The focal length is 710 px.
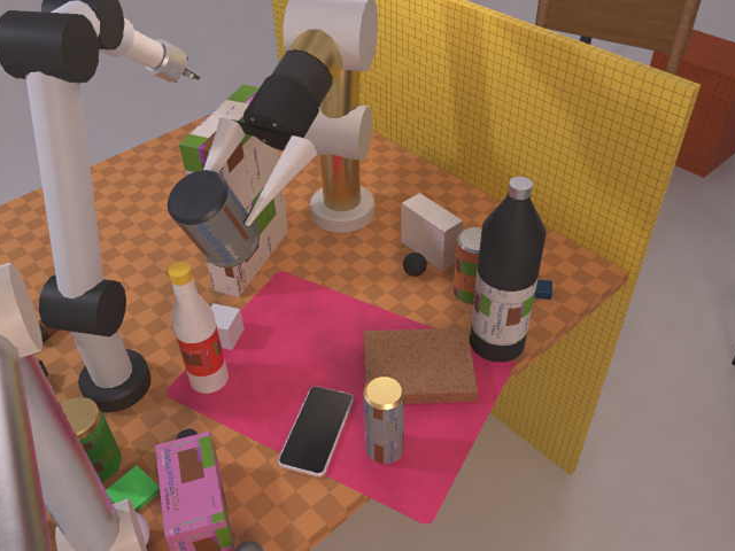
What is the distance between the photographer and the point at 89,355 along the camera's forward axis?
1.00m

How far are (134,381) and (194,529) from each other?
0.974ft

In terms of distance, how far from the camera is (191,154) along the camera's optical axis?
104.8 cm

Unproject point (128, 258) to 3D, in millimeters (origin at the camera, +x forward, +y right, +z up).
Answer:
(1319, -449, 31)

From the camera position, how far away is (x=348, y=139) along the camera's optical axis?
1225 millimetres

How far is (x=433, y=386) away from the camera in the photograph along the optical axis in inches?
41.47

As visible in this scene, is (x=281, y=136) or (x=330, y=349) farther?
(x=330, y=349)

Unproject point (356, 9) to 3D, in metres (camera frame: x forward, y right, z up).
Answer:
(0.899, -0.014, 0.338)

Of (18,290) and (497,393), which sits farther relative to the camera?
(497,393)

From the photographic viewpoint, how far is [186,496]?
0.87 m

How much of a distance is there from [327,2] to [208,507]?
2.141 feet

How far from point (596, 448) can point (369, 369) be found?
918 mm

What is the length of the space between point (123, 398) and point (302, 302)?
336 millimetres

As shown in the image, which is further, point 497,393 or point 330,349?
point 330,349

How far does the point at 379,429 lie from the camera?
92.6 centimetres

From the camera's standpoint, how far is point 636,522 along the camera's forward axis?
1606mm

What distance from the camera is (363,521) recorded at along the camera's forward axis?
63.79 inches
